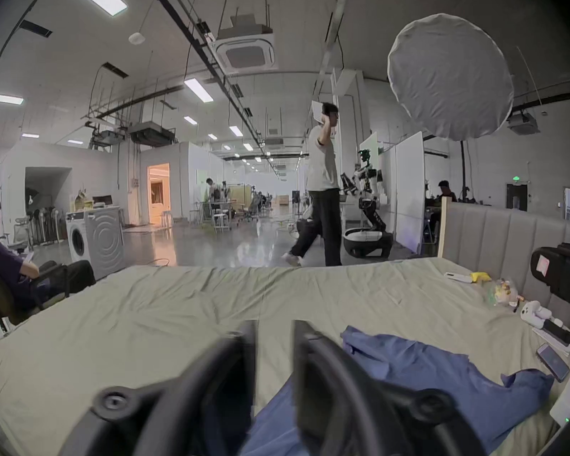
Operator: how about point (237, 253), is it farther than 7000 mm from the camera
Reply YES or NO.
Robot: NO
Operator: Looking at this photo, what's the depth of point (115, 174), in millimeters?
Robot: It's about 5381 mm away.
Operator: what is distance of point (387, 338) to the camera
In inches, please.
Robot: I'd say 17.4 in.
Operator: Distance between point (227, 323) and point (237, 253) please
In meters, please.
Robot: Roughly 2.790 m in a straight line.
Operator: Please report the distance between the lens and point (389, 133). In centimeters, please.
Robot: 615.9 cm.
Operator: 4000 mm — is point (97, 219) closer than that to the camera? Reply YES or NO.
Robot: YES
